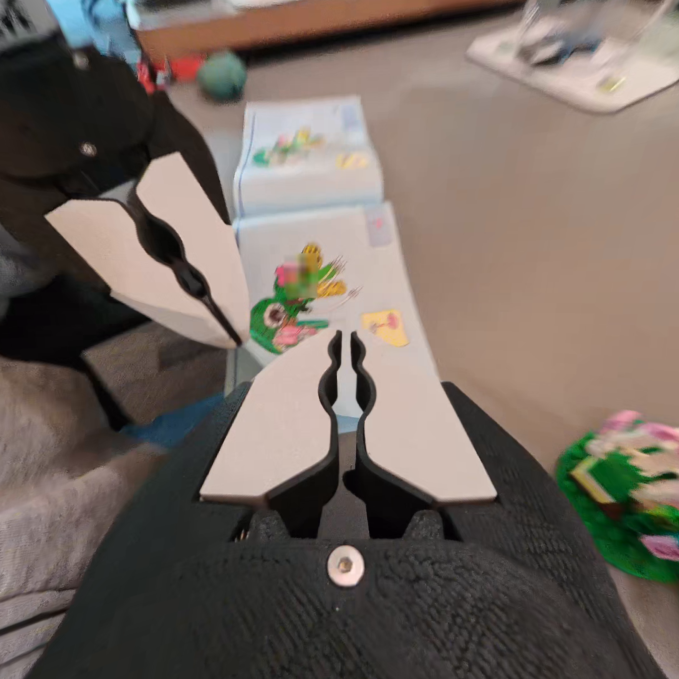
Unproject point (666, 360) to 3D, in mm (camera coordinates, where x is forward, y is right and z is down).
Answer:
(186, 204, 14)

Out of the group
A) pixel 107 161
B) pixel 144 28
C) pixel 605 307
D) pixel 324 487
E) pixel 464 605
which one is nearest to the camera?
pixel 464 605

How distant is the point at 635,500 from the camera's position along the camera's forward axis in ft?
0.427

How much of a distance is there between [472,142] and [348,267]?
21.5cm

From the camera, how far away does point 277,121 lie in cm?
35.2

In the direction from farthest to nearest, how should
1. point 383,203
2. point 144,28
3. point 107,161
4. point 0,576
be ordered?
point 144,28 > point 383,203 > point 107,161 > point 0,576

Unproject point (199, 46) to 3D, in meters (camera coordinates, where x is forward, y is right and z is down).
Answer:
(0.411, -0.175, -0.368)

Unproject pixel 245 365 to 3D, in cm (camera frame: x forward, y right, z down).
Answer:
(19.7, -5.9, 1.7)

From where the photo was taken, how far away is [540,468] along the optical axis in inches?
2.65

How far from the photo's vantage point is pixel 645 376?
18.1 cm

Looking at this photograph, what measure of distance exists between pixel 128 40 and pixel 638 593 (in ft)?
12.752

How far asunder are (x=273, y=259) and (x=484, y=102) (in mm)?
328

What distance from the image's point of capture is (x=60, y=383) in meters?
0.184

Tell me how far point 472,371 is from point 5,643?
0.220 m

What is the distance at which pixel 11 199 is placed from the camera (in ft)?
0.438

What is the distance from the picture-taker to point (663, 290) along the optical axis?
21.4 centimetres

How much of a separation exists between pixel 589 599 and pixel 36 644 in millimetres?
162

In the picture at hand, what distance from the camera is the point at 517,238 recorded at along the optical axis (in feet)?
0.812

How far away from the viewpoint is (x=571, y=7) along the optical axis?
51.5 centimetres

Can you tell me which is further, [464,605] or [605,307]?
[605,307]

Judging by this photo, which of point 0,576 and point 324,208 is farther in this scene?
point 324,208

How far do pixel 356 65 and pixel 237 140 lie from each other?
0.733ft
